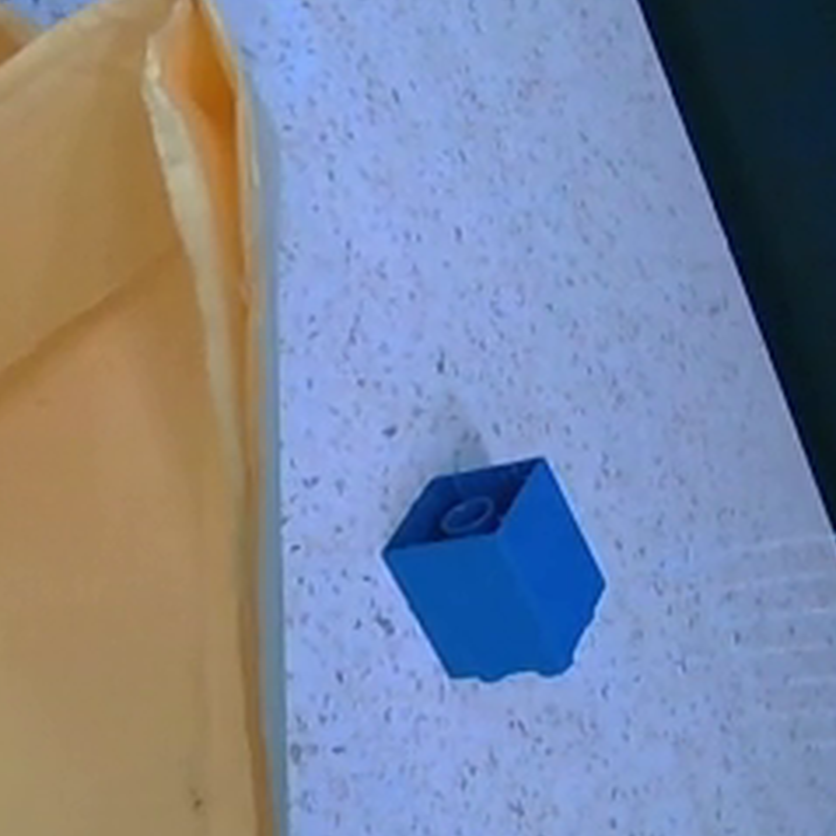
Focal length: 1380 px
* **the small blue cube at pixel (487, 554) width:** 4.2 centimetres.
